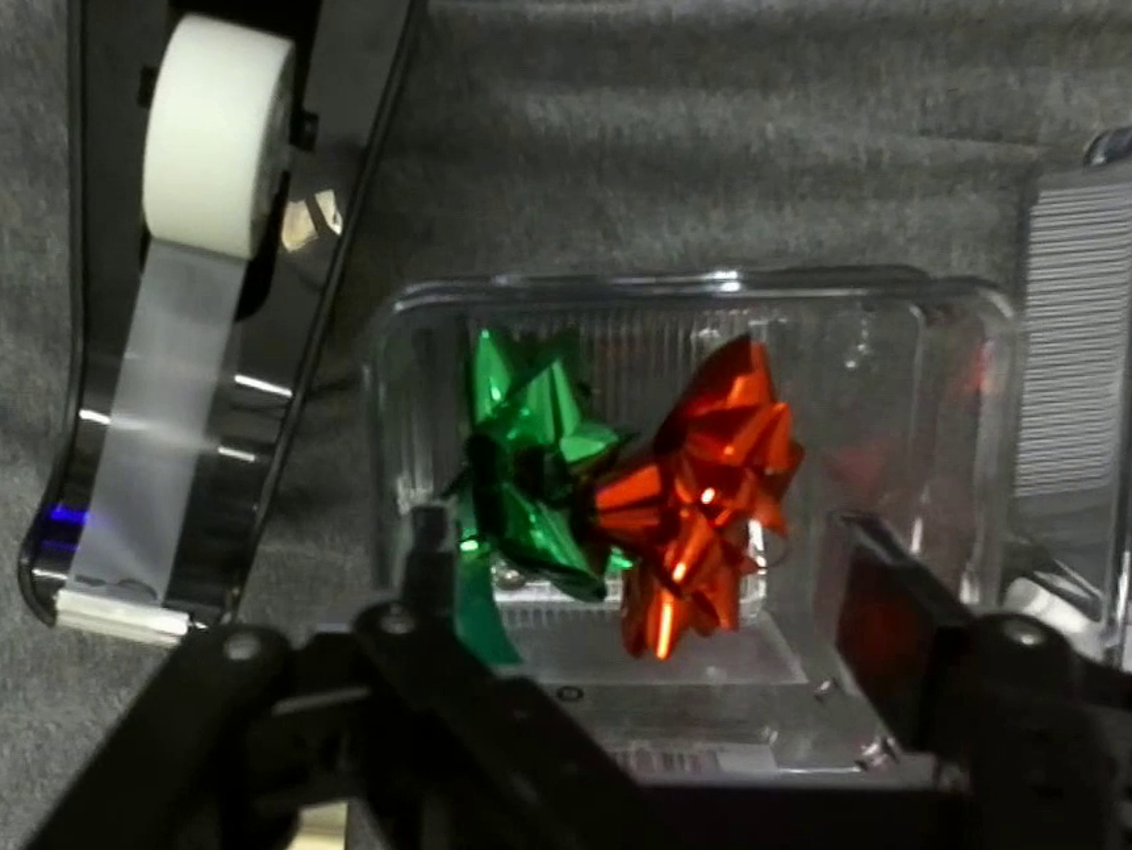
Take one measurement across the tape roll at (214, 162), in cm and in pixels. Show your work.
Actual span ≈ 2.6 cm
Opposite edges: (148, 121), (288, 152)
Apparent span = √((288 − 148)² + (152 − 121)²) = 143 px
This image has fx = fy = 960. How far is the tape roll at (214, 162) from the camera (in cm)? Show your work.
Depth = focal length × actual span / apparent span = 960 × 2.6 / 143 = 17.5 cm
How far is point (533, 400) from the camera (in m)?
0.187
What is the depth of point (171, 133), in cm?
17.4
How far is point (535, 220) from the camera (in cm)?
23.9
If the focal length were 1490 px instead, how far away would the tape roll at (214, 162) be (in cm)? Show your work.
Depth = focal length × actual span / apparent span = 1490 × 2.6 / 143 = 27.1 cm
